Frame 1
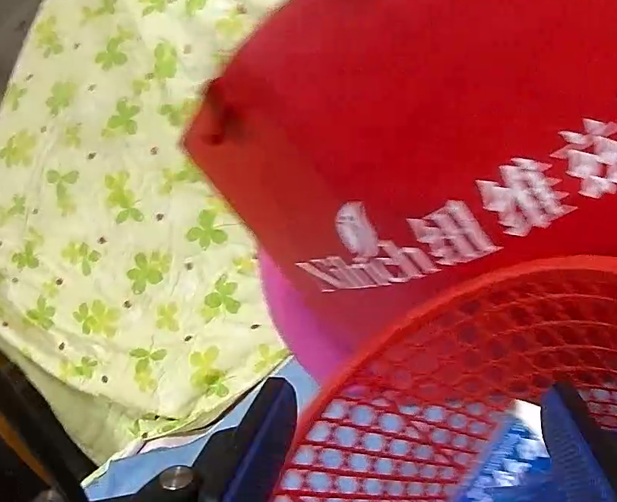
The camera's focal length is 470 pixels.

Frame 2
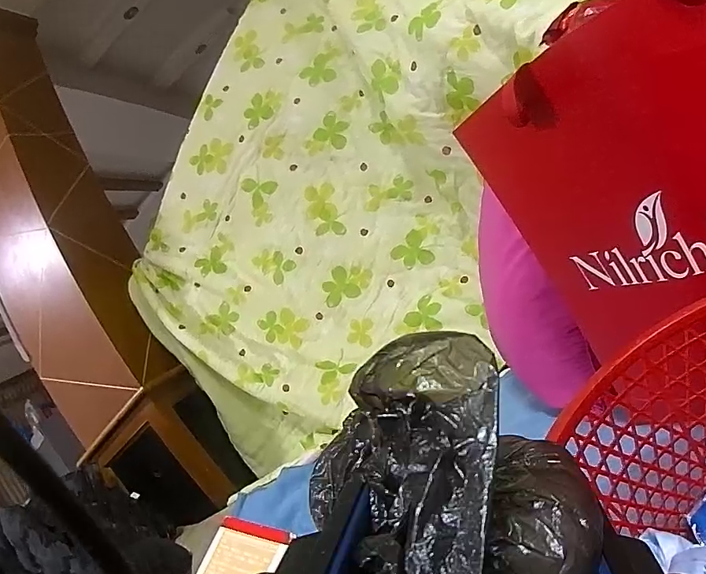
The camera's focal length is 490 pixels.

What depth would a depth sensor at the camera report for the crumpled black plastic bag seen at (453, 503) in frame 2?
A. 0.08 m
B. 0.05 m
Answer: A.
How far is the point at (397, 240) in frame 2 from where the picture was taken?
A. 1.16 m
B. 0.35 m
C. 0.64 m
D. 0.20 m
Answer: A.
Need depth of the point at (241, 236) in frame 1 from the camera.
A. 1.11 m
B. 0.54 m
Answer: A.
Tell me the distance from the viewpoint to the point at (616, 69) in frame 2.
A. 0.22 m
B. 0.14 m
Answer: A.
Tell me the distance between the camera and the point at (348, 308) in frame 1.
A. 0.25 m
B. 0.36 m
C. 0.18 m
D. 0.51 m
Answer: B.
